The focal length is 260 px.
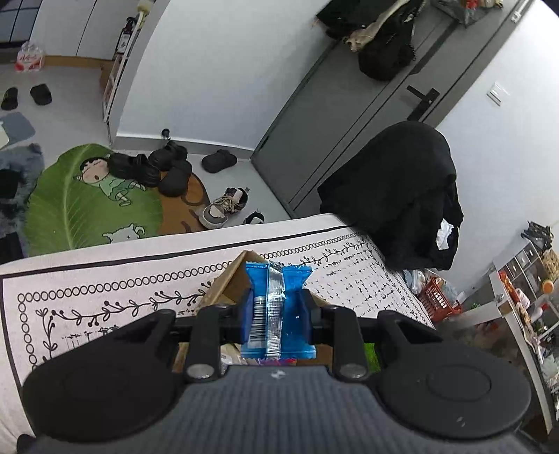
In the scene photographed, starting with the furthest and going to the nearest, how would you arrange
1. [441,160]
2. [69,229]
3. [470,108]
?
[470,108] > [69,229] > [441,160]

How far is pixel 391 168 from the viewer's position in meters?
0.626

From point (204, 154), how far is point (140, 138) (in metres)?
0.421

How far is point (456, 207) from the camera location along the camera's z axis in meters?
0.748

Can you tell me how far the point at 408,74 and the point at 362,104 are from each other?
11.81 inches

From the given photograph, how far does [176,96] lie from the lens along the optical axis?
105.6 cm

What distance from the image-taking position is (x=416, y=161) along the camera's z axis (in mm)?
584

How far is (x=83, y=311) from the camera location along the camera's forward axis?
22.6 cm

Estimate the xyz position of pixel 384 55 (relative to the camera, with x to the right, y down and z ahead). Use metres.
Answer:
(0.503, -0.826, 0.927)

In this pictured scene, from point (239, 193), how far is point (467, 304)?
3.675 feet

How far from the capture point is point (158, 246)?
34.2 cm

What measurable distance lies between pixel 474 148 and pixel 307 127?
0.912m

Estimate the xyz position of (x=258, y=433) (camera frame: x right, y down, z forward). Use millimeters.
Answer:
(-4, 40, 40)

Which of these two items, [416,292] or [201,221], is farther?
[201,221]

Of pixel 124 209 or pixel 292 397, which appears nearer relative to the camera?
pixel 292 397

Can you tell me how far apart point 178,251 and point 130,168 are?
803 mm

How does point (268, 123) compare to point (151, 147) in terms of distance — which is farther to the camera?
point (268, 123)

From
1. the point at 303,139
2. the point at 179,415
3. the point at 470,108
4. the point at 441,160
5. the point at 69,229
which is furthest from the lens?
the point at 303,139

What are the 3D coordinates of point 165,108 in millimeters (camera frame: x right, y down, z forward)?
(-537, -602, 1068)

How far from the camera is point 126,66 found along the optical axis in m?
0.907

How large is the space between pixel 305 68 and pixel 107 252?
145.7 centimetres

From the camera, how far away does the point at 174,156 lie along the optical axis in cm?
115.7

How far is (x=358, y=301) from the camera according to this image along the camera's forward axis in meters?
0.510
